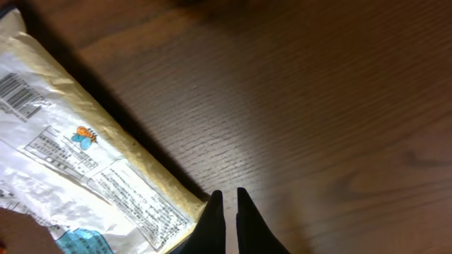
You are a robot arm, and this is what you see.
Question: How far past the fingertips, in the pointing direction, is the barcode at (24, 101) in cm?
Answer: 5.9 cm

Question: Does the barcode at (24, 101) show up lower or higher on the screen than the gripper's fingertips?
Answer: Higher

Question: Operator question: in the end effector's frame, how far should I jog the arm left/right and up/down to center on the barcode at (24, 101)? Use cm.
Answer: Left 12.2 cm and up 2.8 cm

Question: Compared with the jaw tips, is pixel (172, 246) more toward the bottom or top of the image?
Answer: Bottom

